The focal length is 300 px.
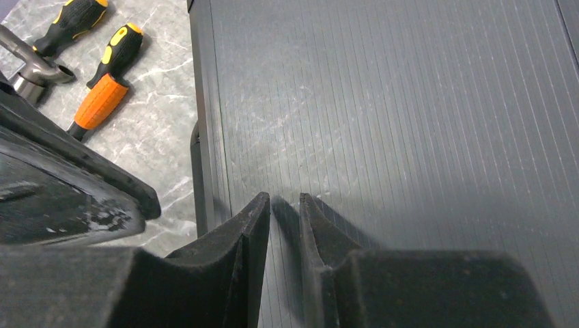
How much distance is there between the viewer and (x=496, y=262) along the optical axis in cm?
3.3

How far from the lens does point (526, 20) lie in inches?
5.42

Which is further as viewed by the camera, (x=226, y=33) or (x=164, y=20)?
(x=164, y=20)

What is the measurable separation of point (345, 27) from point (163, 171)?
8.75 inches

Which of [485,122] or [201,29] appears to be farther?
[201,29]

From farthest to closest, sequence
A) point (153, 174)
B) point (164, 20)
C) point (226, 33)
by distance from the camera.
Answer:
point (164, 20)
point (153, 174)
point (226, 33)

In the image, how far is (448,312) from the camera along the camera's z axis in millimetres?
29

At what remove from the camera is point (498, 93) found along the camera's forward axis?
0.448 ft

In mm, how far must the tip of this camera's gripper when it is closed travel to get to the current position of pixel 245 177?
27

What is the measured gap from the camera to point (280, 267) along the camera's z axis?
0.494 ft

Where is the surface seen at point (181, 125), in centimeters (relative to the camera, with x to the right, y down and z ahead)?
(-11.3, -3.7, 29.5)

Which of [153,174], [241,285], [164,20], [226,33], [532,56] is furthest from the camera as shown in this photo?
[164,20]

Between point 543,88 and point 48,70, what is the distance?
442mm

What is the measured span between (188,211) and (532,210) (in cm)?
25.7

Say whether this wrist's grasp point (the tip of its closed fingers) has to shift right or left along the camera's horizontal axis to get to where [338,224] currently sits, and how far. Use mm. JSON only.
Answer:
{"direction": "right", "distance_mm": 27}

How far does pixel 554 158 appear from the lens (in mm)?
128

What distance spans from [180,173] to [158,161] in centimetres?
2.9

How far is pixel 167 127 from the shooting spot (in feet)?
0.982

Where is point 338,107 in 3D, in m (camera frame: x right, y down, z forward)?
(0.023, -0.029, 0.154)

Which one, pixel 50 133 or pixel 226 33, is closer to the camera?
pixel 50 133

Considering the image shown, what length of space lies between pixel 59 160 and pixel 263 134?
9.0cm

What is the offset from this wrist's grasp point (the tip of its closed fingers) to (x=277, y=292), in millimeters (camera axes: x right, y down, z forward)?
(-3, 47, 0)

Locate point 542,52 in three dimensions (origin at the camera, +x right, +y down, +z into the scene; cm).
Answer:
(11.4, -5.0, 13.4)

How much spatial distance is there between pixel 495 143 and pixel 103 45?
0.391m

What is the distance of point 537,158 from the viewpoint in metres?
0.129

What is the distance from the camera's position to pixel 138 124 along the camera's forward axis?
1.013 ft

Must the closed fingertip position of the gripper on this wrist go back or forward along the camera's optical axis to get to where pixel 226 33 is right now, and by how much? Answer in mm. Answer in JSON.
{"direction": "forward", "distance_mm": 27}
